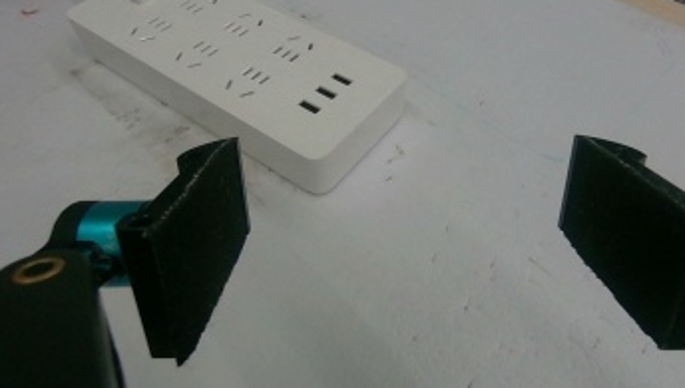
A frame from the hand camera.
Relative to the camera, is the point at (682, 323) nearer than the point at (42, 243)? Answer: Yes.
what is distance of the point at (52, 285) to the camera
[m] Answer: Roughly 0.067 metres from the viewpoint.
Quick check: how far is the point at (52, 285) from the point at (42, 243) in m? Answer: About 0.182 metres, straight-line.
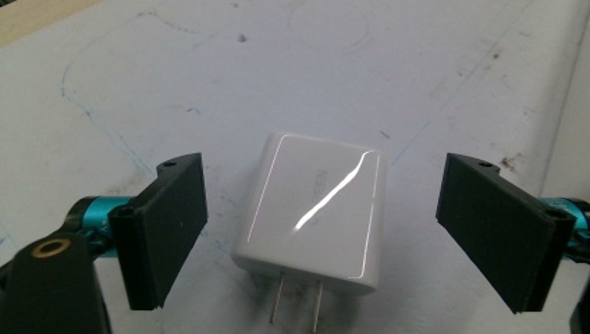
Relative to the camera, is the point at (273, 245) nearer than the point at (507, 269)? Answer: No.
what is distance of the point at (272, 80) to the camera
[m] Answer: Roughly 0.162 metres from the viewpoint.
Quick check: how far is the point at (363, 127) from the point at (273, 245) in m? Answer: About 0.079 metres, straight-line.
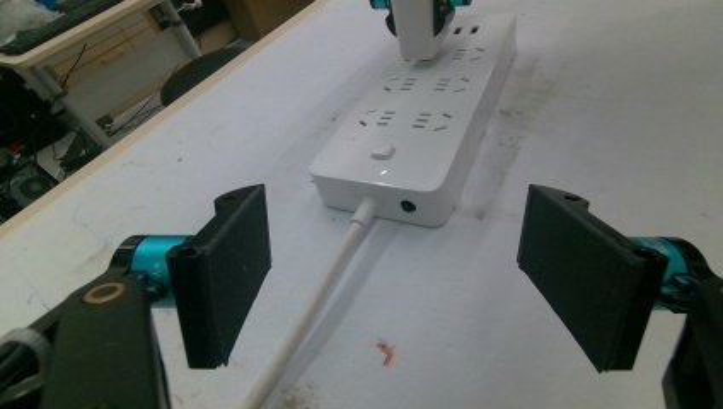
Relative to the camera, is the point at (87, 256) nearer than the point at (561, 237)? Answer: No.
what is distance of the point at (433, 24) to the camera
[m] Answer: Roughly 0.257 metres from the viewpoint.
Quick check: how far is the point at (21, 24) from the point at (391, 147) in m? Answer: About 1.642 metres, straight-line.
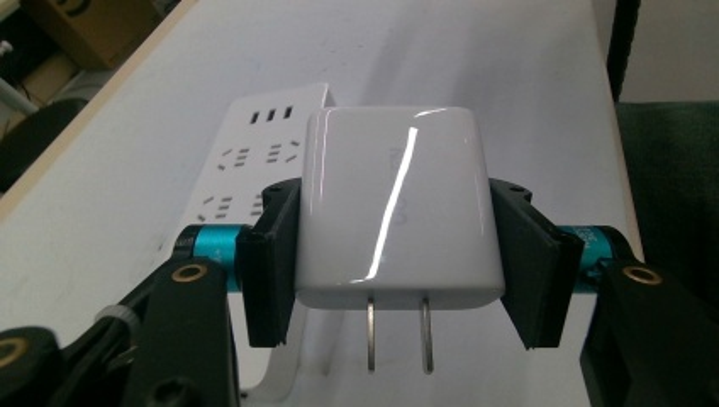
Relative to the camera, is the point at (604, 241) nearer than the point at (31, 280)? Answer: Yes.
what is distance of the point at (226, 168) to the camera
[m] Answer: Roughly 0.253 metres from the viewpoint.
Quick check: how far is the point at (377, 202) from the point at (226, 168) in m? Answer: About 0.187 metres, straight-line.
